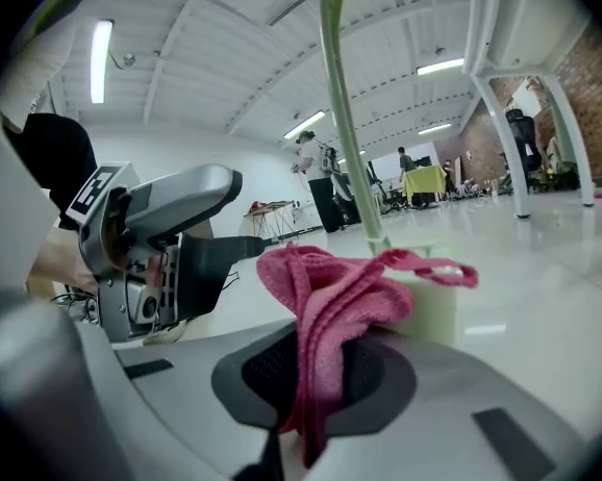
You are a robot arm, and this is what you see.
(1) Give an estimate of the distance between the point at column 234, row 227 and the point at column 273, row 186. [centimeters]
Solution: 157.0
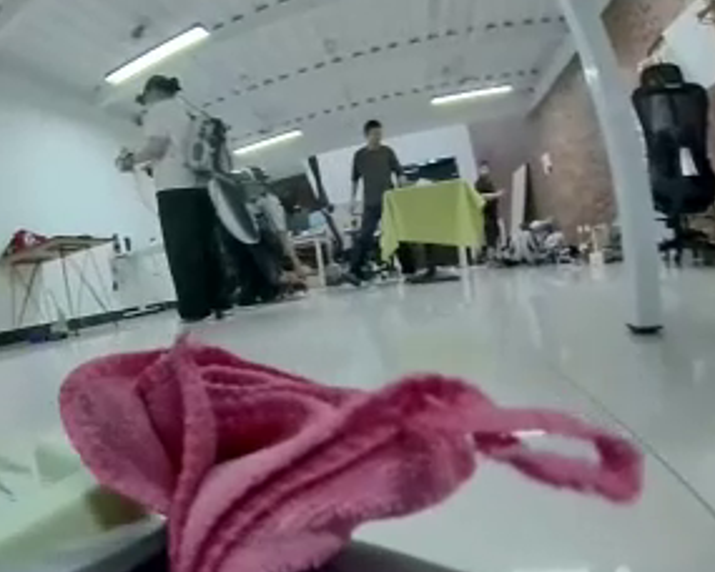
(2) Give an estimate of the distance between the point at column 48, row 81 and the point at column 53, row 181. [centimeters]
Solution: 122.2
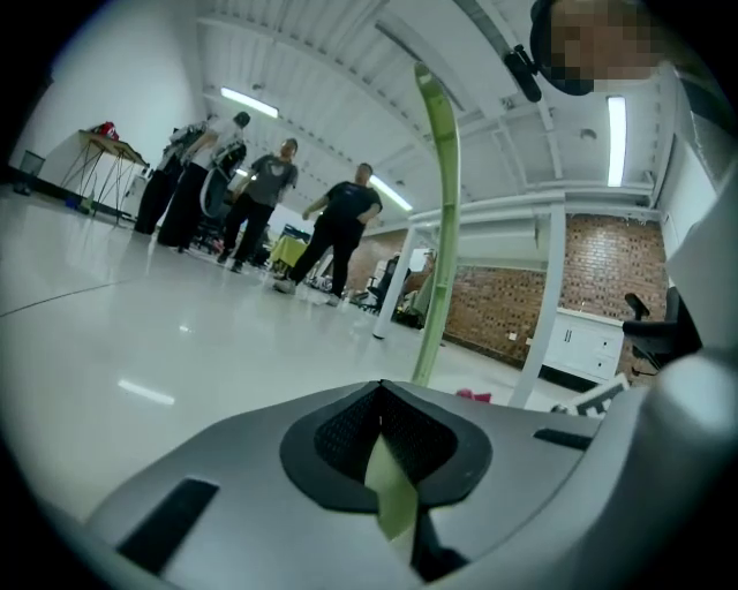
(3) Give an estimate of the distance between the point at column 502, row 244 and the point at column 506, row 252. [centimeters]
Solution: 13.4
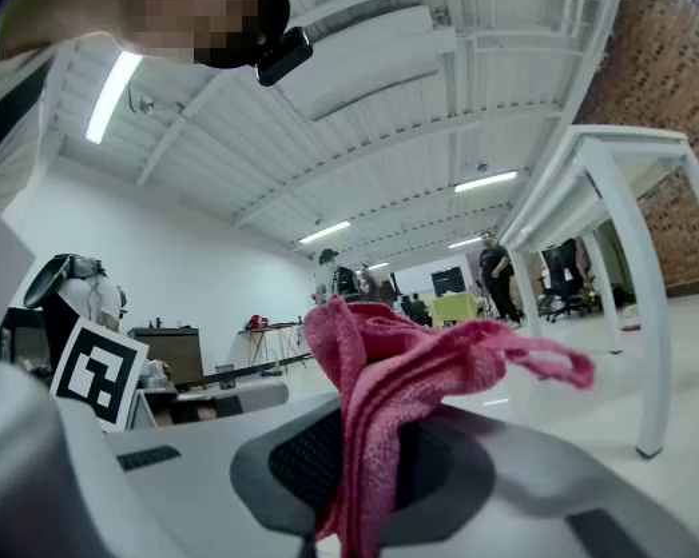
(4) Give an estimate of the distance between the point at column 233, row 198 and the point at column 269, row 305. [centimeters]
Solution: 209.3
